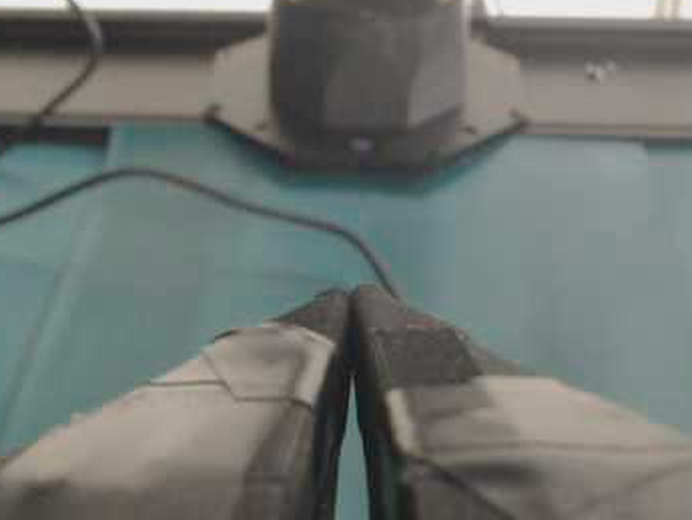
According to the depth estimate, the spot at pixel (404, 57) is 70.9 cm from the camera.
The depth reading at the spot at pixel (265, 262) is 64.4 cm.
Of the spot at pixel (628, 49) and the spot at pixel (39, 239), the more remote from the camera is the spot at pixel (628, 49).
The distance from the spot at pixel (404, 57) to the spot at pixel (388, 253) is 12.1 cm.
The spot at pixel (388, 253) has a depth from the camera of 65.8 cm.
